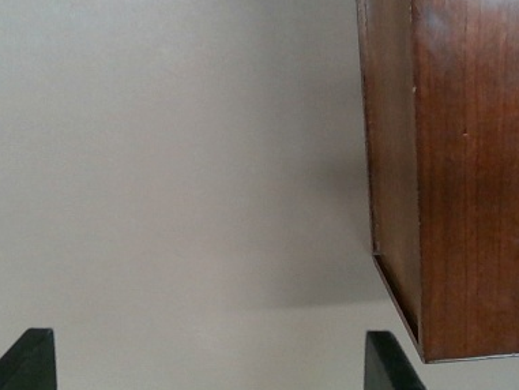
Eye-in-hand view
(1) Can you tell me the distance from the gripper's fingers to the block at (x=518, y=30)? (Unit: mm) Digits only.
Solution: 332
